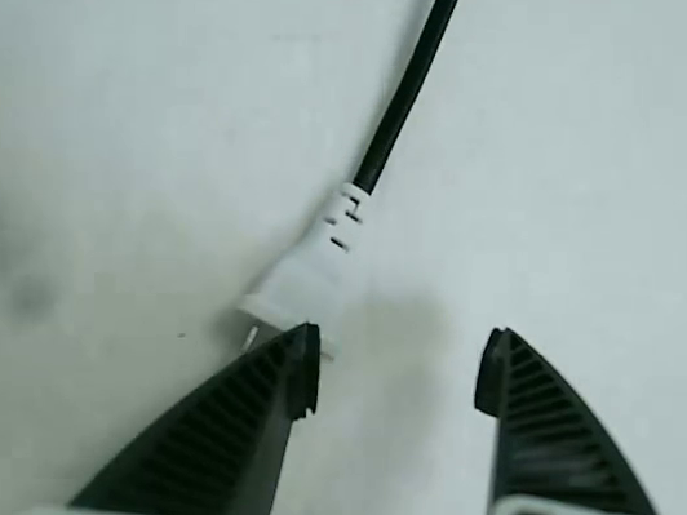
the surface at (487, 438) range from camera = 0.153 meters
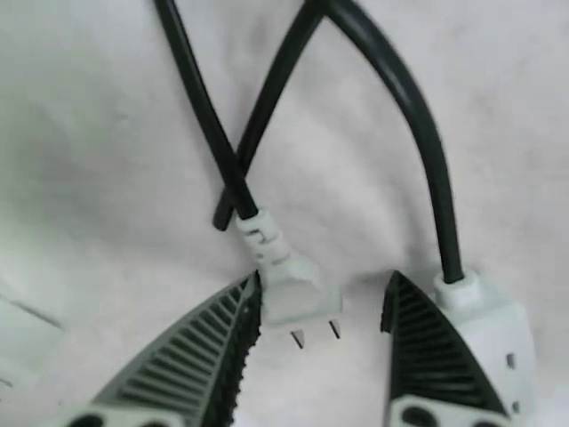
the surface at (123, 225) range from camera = 0.129 meters
